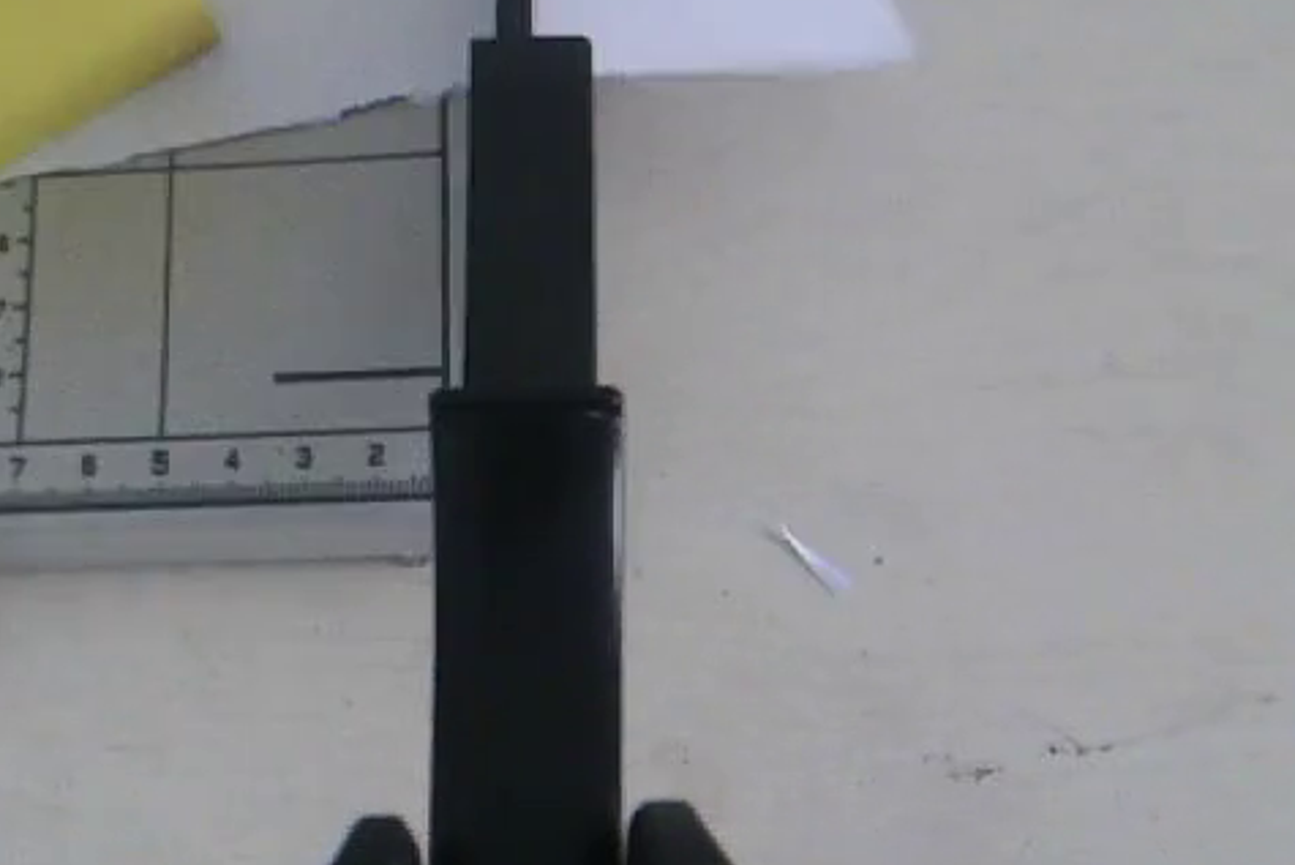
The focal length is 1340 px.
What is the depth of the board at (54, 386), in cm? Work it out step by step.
Real size ≈ 5.8 cm
Endpoints: (50, 175), (59, 562)
Apparent size = √((59 - 50)² + (562 - 175)²) = 387 px
Depth = focal length · real size / apparent size = 1340 · 5.8 / 387 = 20.1 cm
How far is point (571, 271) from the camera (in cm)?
11.3
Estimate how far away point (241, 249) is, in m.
0.188
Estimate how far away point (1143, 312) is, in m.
0.211
